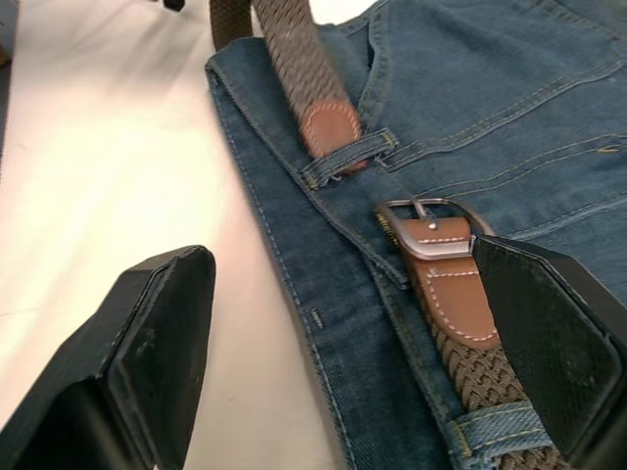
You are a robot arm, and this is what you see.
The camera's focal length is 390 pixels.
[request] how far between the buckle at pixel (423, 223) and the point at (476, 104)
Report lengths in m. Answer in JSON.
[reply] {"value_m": 0.122}
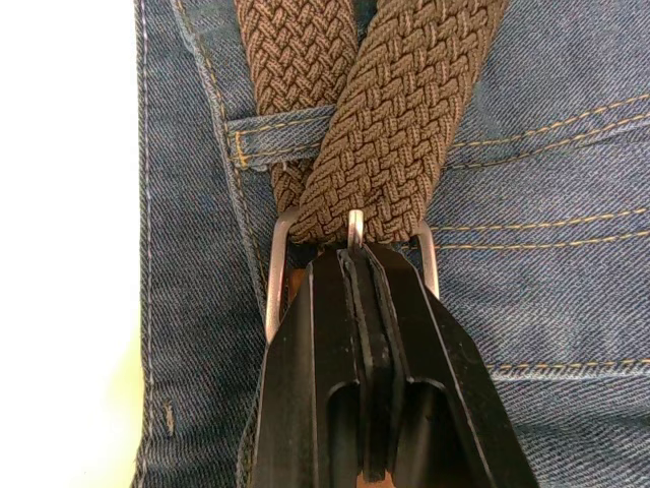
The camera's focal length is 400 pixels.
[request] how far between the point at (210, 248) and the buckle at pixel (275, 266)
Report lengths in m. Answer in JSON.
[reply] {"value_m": 0.031}
